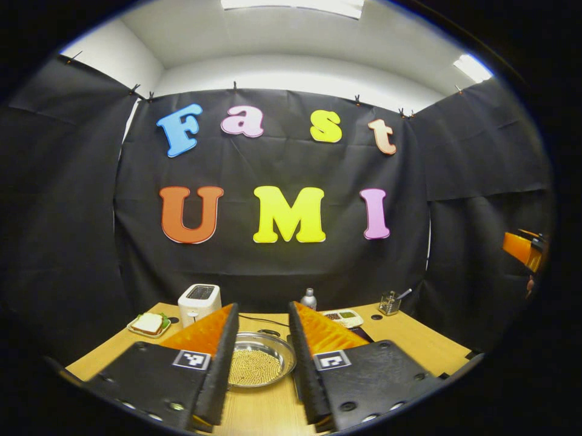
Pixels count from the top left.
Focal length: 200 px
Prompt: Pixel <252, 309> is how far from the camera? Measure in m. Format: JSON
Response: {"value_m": 0.838}

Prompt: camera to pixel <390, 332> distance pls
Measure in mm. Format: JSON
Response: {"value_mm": 533}

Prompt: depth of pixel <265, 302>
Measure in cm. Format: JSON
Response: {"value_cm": 85.5}

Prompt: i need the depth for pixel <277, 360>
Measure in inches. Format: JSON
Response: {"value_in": 16.2}

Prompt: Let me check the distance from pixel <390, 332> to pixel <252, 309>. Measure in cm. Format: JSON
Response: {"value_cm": 64.5}

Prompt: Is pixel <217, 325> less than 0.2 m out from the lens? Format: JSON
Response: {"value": true}

